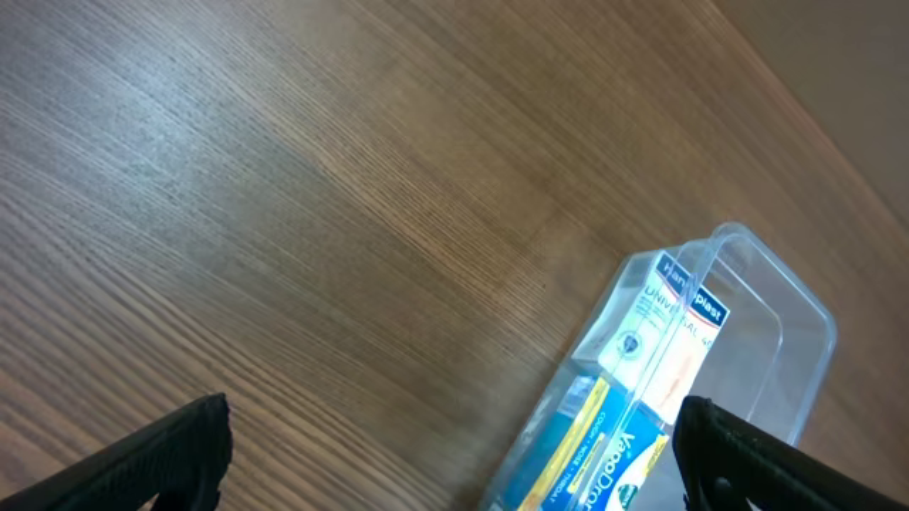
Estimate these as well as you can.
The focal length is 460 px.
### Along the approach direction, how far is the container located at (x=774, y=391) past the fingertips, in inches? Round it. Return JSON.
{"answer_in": 8}

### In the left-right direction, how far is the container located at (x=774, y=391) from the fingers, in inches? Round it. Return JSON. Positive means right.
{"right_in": 9}

